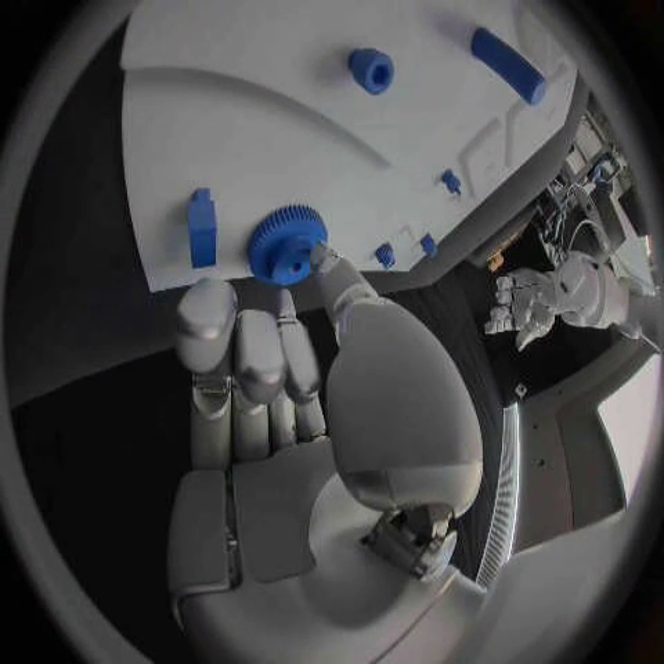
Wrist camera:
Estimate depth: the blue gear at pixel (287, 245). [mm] 112
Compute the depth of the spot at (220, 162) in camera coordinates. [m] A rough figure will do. 0.06
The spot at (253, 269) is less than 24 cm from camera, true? yes
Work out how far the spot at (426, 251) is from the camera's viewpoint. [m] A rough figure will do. 0.24
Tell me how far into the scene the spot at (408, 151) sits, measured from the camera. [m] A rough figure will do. 0.09
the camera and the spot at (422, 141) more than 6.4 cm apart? yes
